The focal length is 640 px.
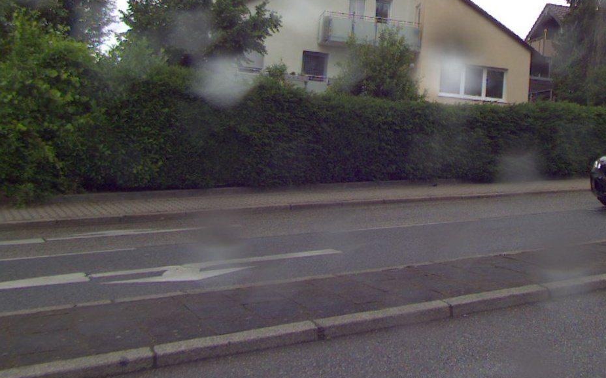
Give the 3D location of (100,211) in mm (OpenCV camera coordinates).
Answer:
(-3540, 346, 11709)

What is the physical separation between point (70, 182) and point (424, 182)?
8532mm

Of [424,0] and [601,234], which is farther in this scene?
[424,0]

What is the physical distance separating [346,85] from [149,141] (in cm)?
765

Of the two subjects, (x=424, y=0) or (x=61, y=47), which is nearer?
(x=61, y=47)

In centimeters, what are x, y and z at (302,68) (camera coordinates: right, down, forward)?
(-2, -604, 3311)

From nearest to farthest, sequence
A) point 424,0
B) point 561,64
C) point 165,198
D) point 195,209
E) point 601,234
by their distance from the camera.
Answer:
point 601,234 < point 195,209 < point 165,198 < point 424,0 < point 561,64

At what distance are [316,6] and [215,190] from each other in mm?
16342

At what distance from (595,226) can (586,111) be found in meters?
11.6

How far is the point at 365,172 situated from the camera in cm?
1664

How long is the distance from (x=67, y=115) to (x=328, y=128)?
5898mm

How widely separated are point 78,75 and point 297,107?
4907 mm

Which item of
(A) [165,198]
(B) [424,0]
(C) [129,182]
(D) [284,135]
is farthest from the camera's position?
(B) [424,0]

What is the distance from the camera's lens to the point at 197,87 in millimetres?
14246

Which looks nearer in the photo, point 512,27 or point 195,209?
point 195,209

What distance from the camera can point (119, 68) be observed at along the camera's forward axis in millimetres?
13596

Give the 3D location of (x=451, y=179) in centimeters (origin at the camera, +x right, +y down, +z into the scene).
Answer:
(408, -24, 1745)

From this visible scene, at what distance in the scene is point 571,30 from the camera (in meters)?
30.9

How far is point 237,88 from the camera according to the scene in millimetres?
14766

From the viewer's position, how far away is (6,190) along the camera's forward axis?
12.8 m

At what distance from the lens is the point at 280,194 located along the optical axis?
14.2m

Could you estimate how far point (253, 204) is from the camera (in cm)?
1308

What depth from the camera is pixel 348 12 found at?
29.0 meters
